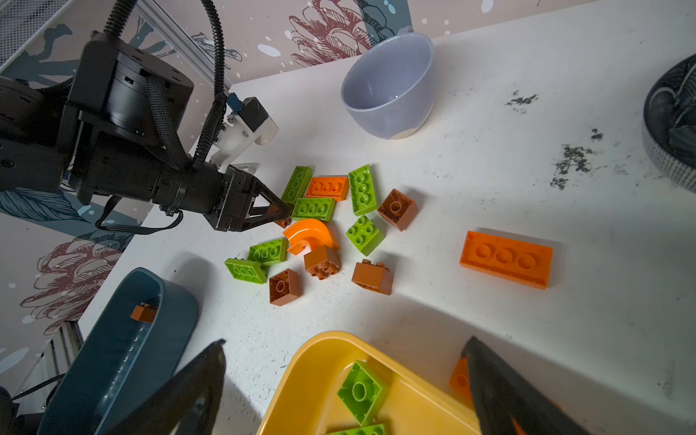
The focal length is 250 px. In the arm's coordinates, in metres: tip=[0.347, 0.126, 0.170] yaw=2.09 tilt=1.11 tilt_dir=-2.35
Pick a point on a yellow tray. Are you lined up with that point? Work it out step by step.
Yellow tray: pixel (301, 380)
Where the gripper would land if it went straight down: (429, 368)
Error right in the picture ~ -0.099 m
Error up in the picture ~ -0.008 m
Picture right, in the arm's axes = (cos(yaw), sin(yaw)) = (cos(2.09), sin(2.09)) = (-0.496, 0.868)
Picture up, in the arm's axes = (-sin(yaw), cos(yaw)) = (-0.868, -0.496)
Move = error right * picture right + error up * picture up = -0.099 * (-0.496, 0.868) + (-0.008) * (-0.868, -0.496) = (0.056, -0.082) m
New position = tip + move = (0.347, 0.126) + (0.056, -0.082) = (0.403, 0.044) m
Distance to move = sqrt(0.056**2 + (-0.082)**2) = 0.099 m
Lined up (within 0.02 m)? 0.099 >= 0.02, so no
